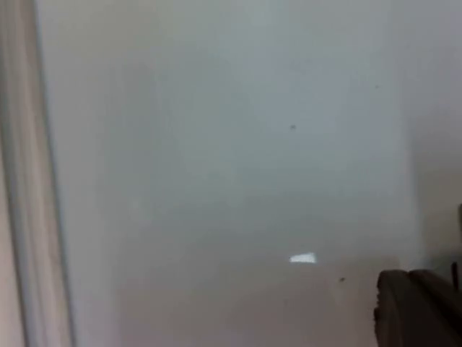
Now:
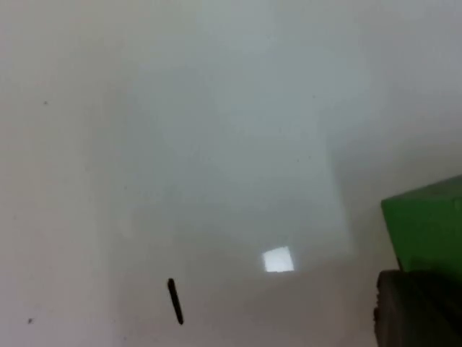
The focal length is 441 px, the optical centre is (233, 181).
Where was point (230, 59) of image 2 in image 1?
out of view
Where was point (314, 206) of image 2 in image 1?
out of view
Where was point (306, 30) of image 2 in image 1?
out of view
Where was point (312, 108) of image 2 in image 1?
out of view
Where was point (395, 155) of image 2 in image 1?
out of view
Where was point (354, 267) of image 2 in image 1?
out of view
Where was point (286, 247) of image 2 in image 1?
out of view
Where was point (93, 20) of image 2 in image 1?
[402, 13]
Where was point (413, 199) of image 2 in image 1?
out of view
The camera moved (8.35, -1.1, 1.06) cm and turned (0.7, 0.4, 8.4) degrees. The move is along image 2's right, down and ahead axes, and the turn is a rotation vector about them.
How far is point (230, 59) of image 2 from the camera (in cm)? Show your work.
In image 1: out of view, so can't triangulate
Estimated depth ≈ 13.5 cm
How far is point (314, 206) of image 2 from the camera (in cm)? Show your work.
In image 1: out of view, so can't triangulate
Estimated depth ≈ 13.6 cm
